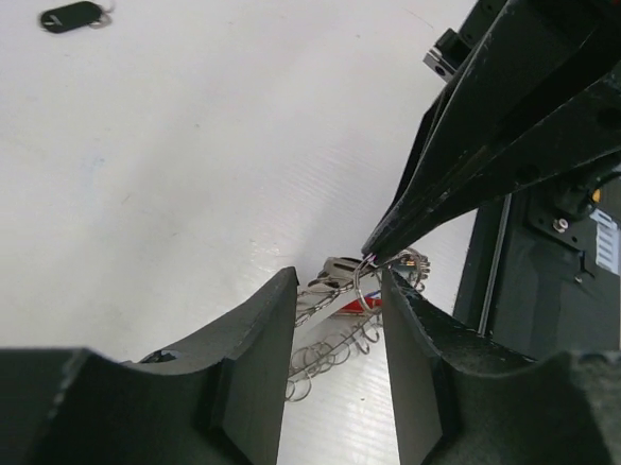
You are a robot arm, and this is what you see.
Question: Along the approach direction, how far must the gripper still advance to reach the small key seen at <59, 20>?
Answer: 10.5 inches.

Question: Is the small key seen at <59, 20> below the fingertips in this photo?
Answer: No.

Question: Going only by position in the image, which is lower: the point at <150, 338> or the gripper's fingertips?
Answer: The point at <150, 338>.

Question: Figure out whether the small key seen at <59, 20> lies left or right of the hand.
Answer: Left.

